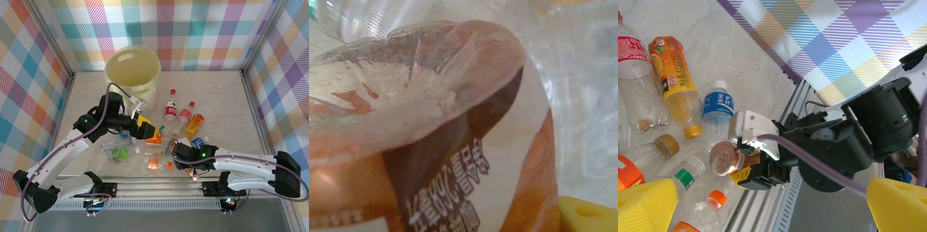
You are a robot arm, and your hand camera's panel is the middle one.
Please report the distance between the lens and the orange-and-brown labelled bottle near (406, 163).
0.049 metres
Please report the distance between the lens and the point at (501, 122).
0.061 metres
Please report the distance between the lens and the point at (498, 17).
0.143 metres
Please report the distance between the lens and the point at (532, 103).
0.068 metres
